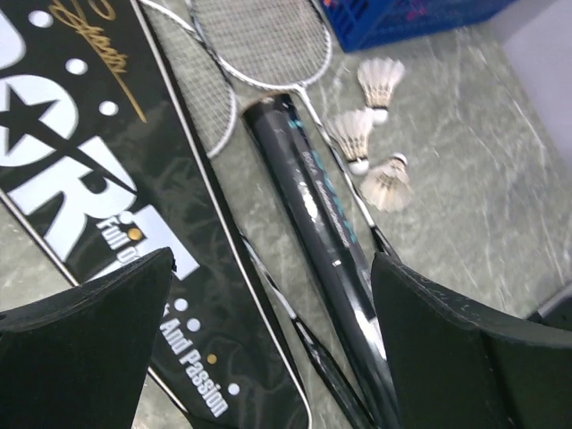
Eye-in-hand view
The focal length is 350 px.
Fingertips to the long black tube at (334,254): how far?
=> The fingertips are 0.24 m from the long black tube at (334,254).
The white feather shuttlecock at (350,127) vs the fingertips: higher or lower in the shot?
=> The white feather shuttlecock at (350,127) is higher in the shot.
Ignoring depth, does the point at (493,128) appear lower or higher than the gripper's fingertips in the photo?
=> In the photo, the point at (493,128) appears higher than the gripper's fingertips.
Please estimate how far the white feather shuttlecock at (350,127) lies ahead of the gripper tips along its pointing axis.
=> Around 0.29 m forward.
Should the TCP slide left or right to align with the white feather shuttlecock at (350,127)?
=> That's right.
